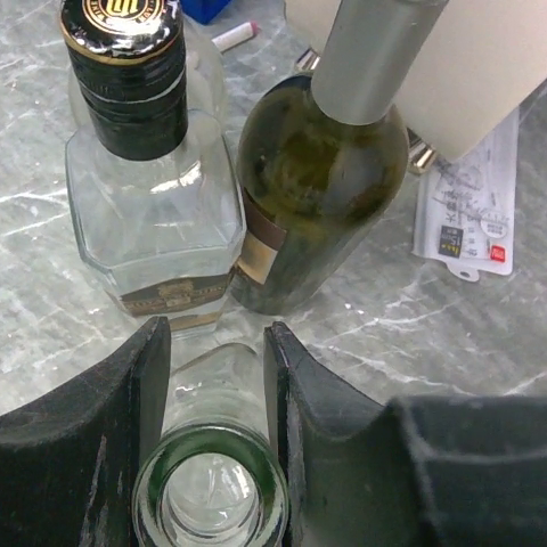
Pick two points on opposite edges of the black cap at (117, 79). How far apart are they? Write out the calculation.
Actual span ≈ 2.6 cm
Edge pixels: (79, 81), (185, 78)
Span in the image = √((185 - 79)² + (81 - 78)²) = 106 px
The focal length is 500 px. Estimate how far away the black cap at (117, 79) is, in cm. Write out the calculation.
Depth = focal length × actual span / span in the image = 500 × 2.6 / 106 = 12.3 cm
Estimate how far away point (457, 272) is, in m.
0.391
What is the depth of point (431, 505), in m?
0.033
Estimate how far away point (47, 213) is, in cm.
39.0
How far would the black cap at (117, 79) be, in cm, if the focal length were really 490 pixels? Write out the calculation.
Depth = focal length × actual span / span in the image = 490 × 2.6 / 106 = 12.0 cm
